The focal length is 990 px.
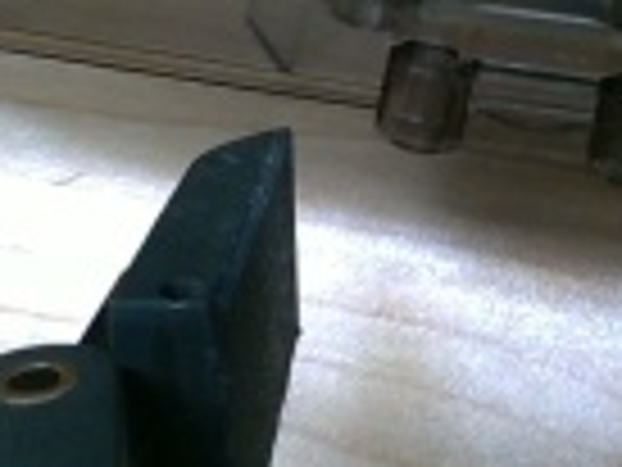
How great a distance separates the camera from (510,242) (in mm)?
128

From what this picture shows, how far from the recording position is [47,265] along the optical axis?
14.4 cm

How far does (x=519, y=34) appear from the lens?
0.080 meters

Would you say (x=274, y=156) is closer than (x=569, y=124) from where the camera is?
Yes

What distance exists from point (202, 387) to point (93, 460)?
12mm

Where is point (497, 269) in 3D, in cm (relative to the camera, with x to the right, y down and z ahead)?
(2.4, 0.5, 12.7)

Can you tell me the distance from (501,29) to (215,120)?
6.9 cm

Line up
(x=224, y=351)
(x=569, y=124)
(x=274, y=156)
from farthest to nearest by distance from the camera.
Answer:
(x=569, y=124), (x=274, y=156), (x=224, y=351)

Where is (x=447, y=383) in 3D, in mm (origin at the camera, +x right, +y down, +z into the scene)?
(18, 19, 126)

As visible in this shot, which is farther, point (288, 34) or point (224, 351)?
point (288, 34)

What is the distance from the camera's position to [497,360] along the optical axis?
12.5cm

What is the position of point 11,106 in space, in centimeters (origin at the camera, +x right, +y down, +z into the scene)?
(-4.4, -1.9, 15.1)

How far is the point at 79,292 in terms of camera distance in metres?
0.142

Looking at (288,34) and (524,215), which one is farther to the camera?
(524,215)

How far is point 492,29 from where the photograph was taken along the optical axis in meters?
0.079

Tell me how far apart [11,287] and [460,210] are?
64mm

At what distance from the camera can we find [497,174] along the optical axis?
130 mm

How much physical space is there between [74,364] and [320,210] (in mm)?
67

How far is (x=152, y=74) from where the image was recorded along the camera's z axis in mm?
145

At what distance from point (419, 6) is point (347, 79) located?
0.156 feet

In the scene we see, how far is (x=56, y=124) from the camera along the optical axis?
0.149m

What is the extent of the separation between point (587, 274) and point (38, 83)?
0.279ft

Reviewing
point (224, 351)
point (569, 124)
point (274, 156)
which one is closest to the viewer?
point (224, 351)
